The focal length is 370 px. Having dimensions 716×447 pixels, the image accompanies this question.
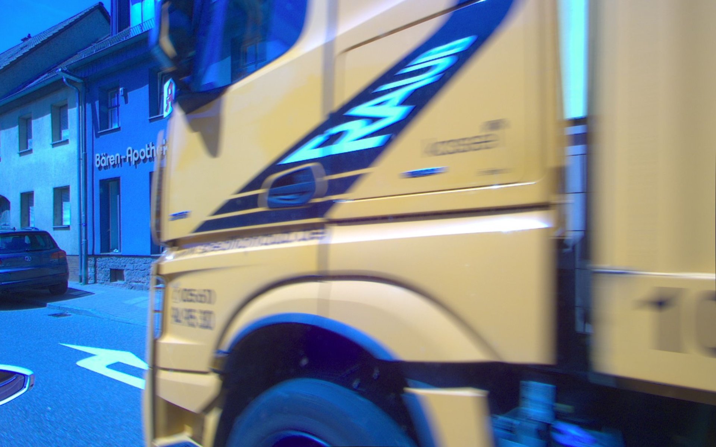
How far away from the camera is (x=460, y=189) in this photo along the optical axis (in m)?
1.24

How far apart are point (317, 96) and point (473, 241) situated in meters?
0.82

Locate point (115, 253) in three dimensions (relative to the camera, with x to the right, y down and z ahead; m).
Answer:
(-6.93, 0.63, 10.46)

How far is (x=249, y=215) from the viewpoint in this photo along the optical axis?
64.8 inches

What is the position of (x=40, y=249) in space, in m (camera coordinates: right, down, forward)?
(-7.37, 0.44, 8.48)

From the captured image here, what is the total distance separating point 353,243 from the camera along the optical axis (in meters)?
1.65

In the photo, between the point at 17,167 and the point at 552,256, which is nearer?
the point at 552,256

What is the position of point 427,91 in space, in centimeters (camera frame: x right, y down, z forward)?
(29, -55, 152)

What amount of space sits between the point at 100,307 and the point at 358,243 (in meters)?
8.30

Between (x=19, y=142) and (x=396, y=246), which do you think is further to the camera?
(x=19, y=142)

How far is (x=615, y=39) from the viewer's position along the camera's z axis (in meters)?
1.00

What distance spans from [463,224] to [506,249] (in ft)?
0.63

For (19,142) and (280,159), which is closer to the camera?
(280,159)

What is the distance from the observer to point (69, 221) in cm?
1220

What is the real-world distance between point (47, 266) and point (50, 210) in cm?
511

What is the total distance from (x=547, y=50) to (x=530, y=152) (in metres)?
0.45

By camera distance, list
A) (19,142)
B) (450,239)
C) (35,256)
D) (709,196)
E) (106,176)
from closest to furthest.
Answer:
(709,196) → (450,239) → (35,256) → (106,176) → (19,142)

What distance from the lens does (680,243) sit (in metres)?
1.12

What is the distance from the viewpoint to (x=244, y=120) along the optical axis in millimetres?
1747

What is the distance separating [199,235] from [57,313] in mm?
7957

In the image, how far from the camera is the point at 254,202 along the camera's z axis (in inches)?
65.4

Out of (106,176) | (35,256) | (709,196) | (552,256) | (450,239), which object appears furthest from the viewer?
(106,176)

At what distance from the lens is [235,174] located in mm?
1762
